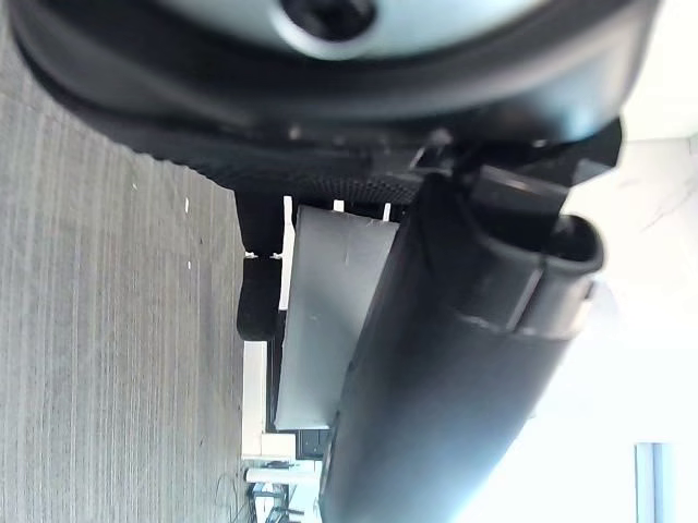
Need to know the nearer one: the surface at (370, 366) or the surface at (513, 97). The surface at (513, 97).
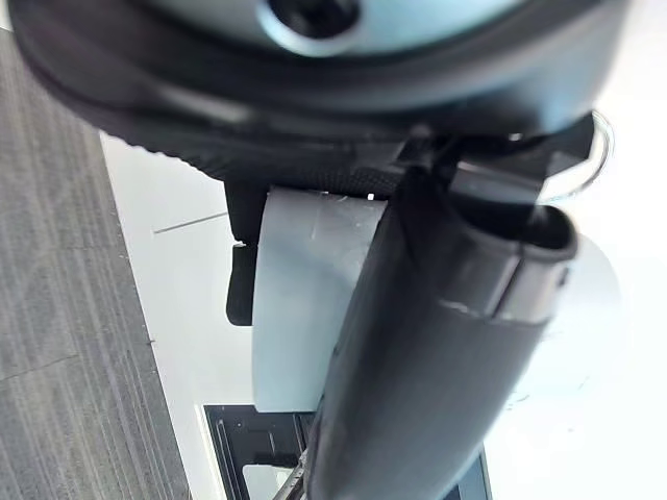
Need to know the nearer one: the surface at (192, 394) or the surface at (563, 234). The surface at (563, 234).
